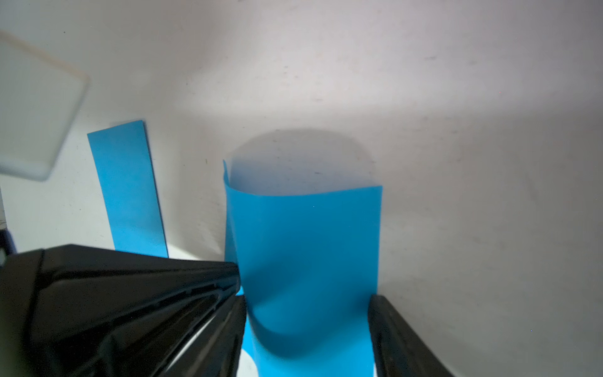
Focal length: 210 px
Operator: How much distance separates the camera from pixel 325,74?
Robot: about 8.8 cm
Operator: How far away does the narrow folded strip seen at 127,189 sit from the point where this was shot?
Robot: about 17.3 cm
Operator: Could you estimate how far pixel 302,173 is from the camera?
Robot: about 10.0 cm
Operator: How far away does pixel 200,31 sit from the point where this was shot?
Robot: about 11.3 cm
